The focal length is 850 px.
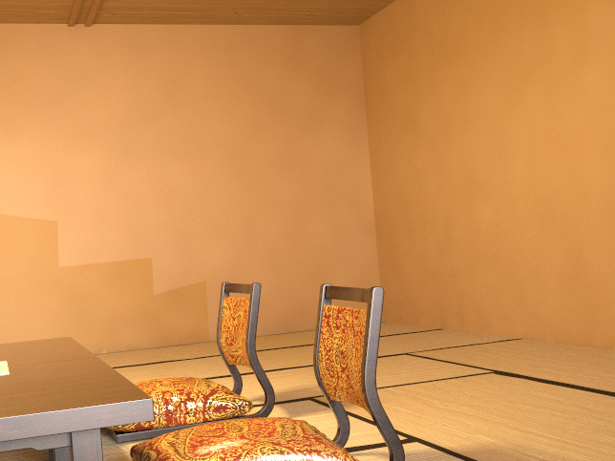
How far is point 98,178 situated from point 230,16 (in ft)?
5.30

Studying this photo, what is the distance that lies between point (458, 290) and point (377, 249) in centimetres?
128

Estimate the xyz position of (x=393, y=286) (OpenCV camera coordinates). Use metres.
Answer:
(0.70, 0.46, 6.90)

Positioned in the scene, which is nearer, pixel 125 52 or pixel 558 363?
pixel 558 363

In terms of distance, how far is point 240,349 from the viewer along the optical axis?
137 inches

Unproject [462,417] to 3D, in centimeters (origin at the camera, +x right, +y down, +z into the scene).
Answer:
(56, 68, 311)

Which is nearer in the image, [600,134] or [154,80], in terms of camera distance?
[600,134]

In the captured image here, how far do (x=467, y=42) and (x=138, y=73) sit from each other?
8.16 feet

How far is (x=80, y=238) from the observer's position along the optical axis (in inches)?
247

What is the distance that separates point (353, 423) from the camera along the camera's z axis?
3.15m

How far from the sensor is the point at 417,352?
5017mm

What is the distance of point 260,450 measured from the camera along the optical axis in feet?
7.09

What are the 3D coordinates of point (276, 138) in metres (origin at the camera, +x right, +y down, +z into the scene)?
(-0.25, -0.74, 6.87)

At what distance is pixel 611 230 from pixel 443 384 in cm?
136

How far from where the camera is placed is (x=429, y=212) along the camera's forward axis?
6.29 meters

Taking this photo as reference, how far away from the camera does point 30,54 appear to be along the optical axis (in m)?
6.21

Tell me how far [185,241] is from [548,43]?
3.06 metres

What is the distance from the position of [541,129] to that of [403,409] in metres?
2.33

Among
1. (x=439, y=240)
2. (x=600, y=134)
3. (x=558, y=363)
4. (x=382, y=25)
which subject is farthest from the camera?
(x=382, y=25)

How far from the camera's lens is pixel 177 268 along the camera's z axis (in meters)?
6.52

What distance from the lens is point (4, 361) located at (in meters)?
2.85

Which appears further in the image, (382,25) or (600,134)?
(382,25)

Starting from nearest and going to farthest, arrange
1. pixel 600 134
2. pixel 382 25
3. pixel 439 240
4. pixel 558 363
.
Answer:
pixel 558 363 < pixel 600 134 < pixel 439 240 < pixel 382 25
